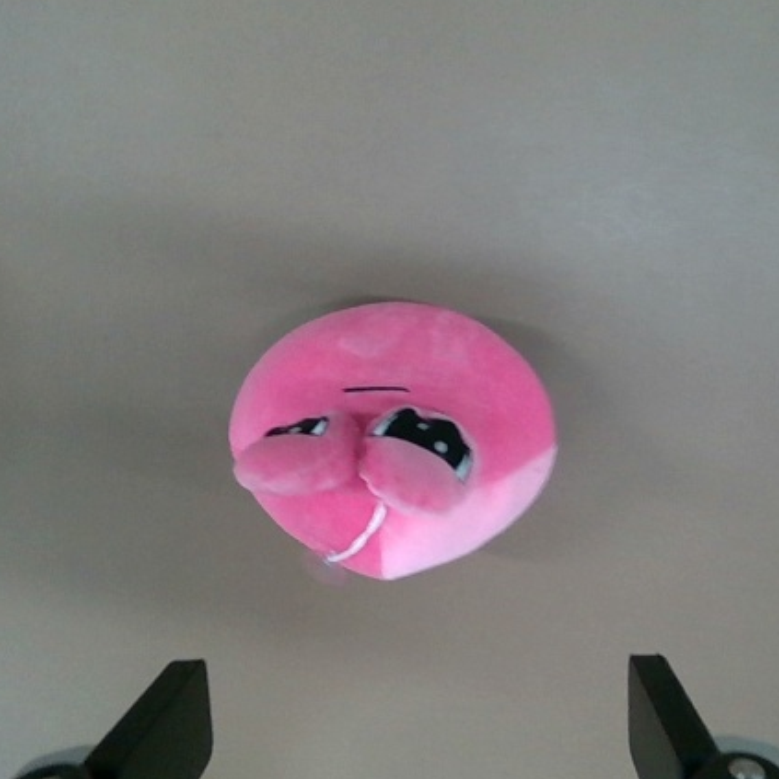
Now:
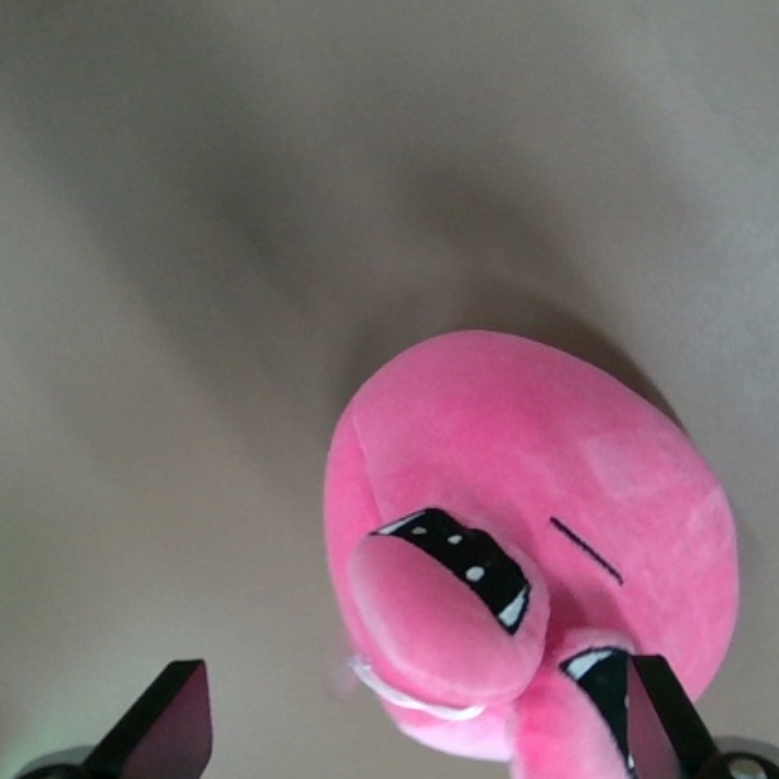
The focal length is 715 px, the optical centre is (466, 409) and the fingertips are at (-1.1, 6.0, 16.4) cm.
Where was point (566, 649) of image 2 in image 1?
[370, 427]
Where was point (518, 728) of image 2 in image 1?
[362, 472]
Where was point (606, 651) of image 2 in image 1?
[394, 414]
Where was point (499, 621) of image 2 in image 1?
[312, 434]
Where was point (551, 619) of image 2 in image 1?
[354, 421]
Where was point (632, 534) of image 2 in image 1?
[397, 364]
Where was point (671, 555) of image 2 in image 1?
[433, 359]
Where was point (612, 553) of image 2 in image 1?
[390, 380]
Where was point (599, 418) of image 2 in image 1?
[340, 329]
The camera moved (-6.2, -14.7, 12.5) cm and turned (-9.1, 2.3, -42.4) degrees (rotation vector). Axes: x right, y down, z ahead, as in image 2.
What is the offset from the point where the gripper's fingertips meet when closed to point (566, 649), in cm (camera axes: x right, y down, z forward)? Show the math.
In image 1: (370, 427)
Lens distortion: small
Corrected for the turn = (370, 427) rotated by (9.1, -2.3, 42.4) degrees = (395, 241)
Shift in y = 241 - 649 = -408 px
Pixels from centre = 241 - 409 = -168 px
Depth = (focal length × move down - pixels from centre × move ahead) / shift = (715 × (-14.7) - (-168) × 12.5) / (-408) = (-10510.5 - (-2100)) / (-408) = -8410.5 / (-408) = 20.6 cm
Right of the camera = (x - centre x) × depth / focal length = (566 - 466) × 20.6 / 715 = 2.9 cm
Down from the camera = (y - centre y) × depth / focal length = (649 - 409) × 20.6 / 715 = 6.9 cm
From the fingertips = (right, down, depth) - fingertips = (2.9, 6.9, 20.6) - (-1.1, 6.0, 16.4) = (4.0, 0.9, 4.2) cm
Between the fingers? no
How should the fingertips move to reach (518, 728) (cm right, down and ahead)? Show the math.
In image 1: (362, 472)
Lens distortion: small
Corrected for the turn = (362, 472) rotated by (9.1, -2.3, 42.4) degrees = (359, 270)
Shift in y = 270 - 728 = -458 px
Pixels from centre = 270 - 409 = -139 px
Depth = (focal length × move down - pixels from centre × move ahead) / shift = (715 × (-14.7) - (-139) × 12.5) / (-458) = (-10510.5 - (-1737.5)) / (-458) = -8773 / (-458) = 19.2 cm
Right of the camera = (x - centre x) × depth / focal length = (518 - 466) × 19.2 / 715 = 1.4 cm
Down from the camera = (y - centre y) × depth / focal length = (728 - 409) × 19.2 / 715 = 8.6 cm
From the fingertips = (right, down, depth) - fingertips = (1.4, 8.6, 19.2) - (-1.1, 6.0, 16.4) = (2.5, 2.6, 2.8) cm
Between the fingers? no
